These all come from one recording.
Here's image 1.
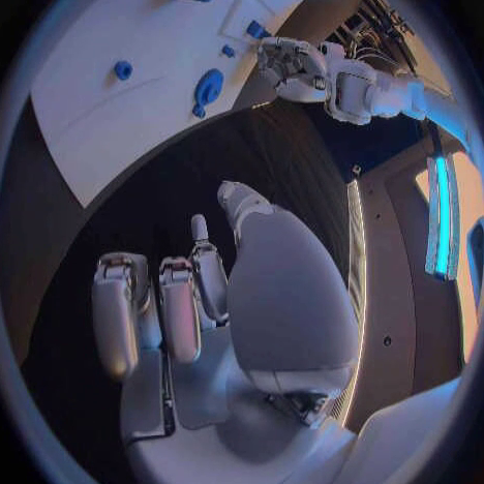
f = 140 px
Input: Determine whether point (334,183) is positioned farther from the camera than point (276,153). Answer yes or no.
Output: Yes
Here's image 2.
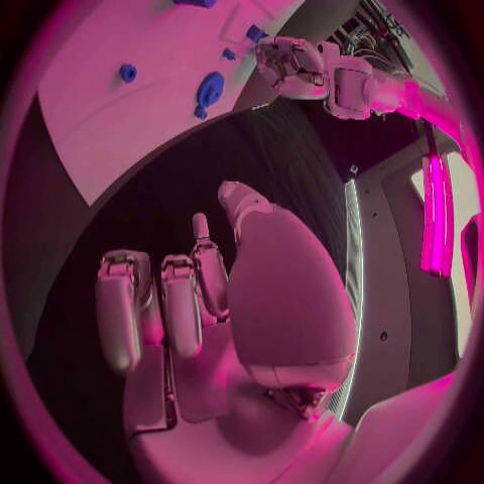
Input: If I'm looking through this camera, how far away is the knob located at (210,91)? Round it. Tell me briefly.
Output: Roughly 17 centimetres from the viewpoint.
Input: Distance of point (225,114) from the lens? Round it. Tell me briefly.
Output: Around 32 centimetres.
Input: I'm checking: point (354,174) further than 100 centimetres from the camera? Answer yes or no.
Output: Yes
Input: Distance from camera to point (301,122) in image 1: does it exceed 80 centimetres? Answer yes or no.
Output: Yes
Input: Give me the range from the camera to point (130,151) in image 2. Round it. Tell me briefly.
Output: Roughly 15 centimetres from the viewpoint.
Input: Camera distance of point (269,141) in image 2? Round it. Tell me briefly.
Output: 100 centimetres from the camera.
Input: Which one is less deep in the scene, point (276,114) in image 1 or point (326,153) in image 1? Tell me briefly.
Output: Closer: point (276,114) in image 1
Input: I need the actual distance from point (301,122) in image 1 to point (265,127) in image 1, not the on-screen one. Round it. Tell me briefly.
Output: Somewhere around 104 centimetres.
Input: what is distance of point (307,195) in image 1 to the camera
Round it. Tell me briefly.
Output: The camera is 116 centimetres from point (307,195) in image 1.
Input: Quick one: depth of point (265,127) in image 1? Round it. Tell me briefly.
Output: Looks like 105 centimetres.
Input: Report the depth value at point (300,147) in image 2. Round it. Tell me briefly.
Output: 132 centimetres.
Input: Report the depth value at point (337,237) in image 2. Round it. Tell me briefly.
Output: 135 centimetres, roughly.
